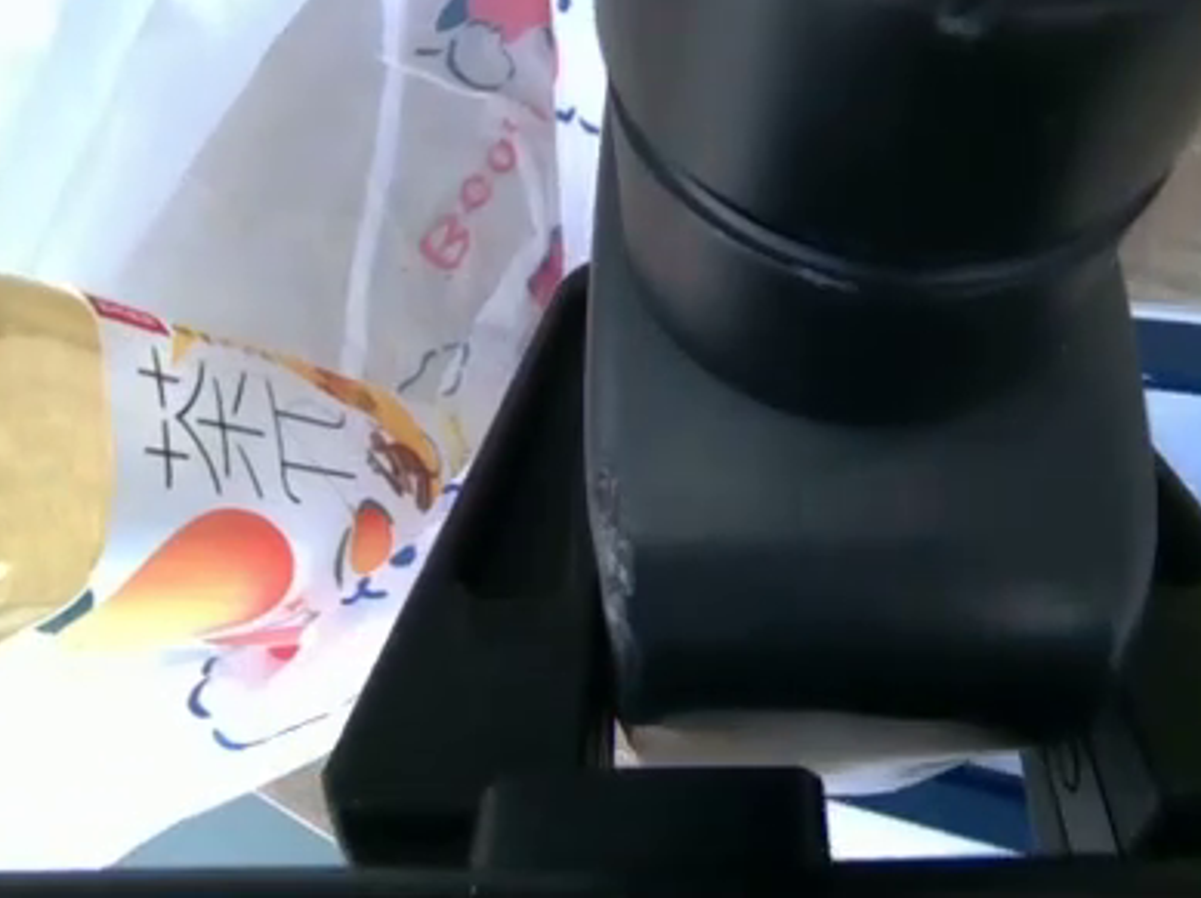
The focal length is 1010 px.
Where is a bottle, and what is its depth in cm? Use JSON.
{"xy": [23, 464], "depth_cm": 15.6}
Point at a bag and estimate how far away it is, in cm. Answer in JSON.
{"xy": [192, 106], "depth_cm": 29.3}
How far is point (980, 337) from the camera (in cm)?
6.3
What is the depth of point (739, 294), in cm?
6.2
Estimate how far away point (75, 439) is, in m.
0.16
